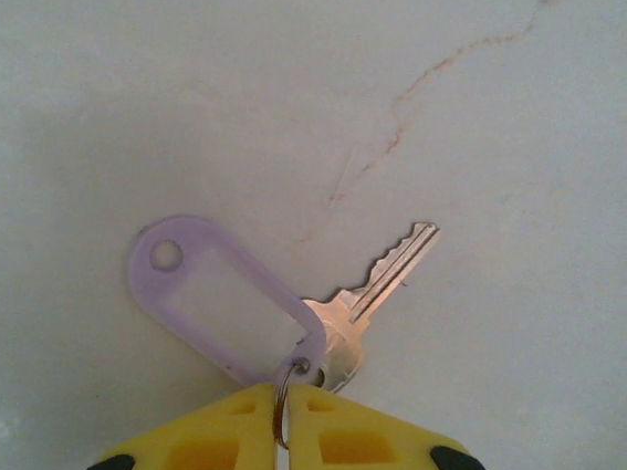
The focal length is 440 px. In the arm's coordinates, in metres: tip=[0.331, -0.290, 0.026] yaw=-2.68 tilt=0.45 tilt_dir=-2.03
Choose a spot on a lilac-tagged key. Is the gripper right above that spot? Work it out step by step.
Lilac-tagged key: pixel (384, 283)
Spot straight below the gripper: (269, 388)
Offset right in the picture ≈ 0.029 m
Offset up in the picture ≈ 0.022 m
Picture right, in the arm's axes = (cos(yaw), sin(yaw)) = (cos(-2.68), sin(-2.68)) = (-0.895, -0.445)
Picture up, in the arm's axes = (-sin(yaw), cos(yaw)) = (0.445, -0.895)
Move = offset right × picture right + offset up × picture up = 0.029 × (-0.895, -0.445) + 0.022 × (0.445, -0.895) = (-0.016, -0.033) m
New position = tip + move = (0.331, -0.290) + (-0.016, -0.033) = (0.315, -0.323) m
Distance to move = √((-0.016)² + (-0.033)²) = 0.037 m
Lined up (within 0.02 m)? 0.037 ≥ 0.02, so no
